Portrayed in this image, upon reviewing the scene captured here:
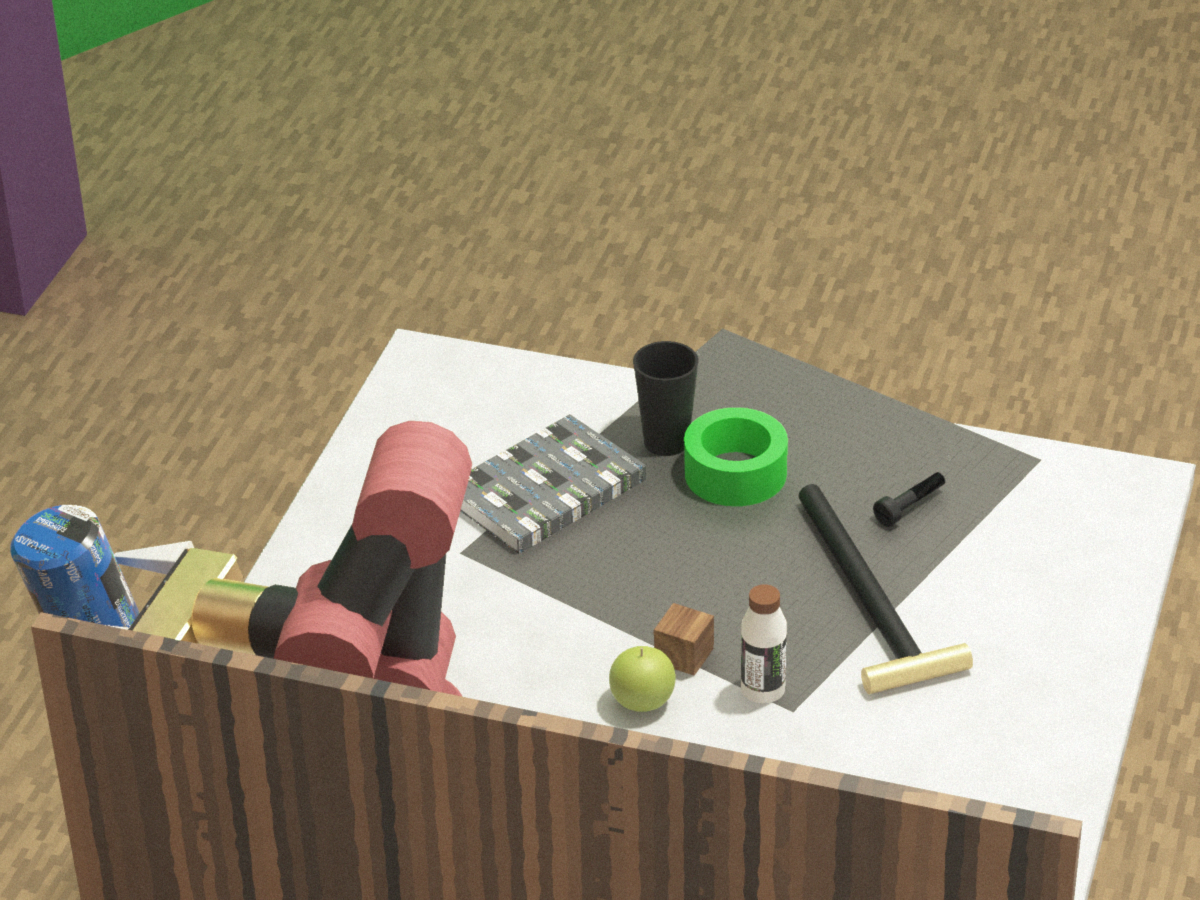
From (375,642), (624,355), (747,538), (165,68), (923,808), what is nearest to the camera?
(923,808)

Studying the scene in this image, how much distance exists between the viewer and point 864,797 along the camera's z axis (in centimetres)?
259.1

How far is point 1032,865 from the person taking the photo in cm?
258.1

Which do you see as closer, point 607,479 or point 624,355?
point 607,479

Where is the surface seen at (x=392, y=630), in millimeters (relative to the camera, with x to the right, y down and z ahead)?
(-196, 170, 2928)

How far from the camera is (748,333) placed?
4993mm

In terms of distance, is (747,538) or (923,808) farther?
(747,538)

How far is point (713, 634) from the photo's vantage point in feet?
10.293

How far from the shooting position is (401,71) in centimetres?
564.1

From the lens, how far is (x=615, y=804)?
8.819 feet

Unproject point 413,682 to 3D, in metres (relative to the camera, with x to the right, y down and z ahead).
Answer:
(-0.177, 0.220, 2.945)

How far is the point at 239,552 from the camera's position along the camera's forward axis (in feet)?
15.072

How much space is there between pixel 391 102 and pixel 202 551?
8.775ft

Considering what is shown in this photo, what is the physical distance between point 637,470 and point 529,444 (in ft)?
0.414

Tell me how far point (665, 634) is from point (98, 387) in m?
2.027

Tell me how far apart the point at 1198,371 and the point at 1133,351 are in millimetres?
110

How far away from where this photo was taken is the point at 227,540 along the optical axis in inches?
181.73
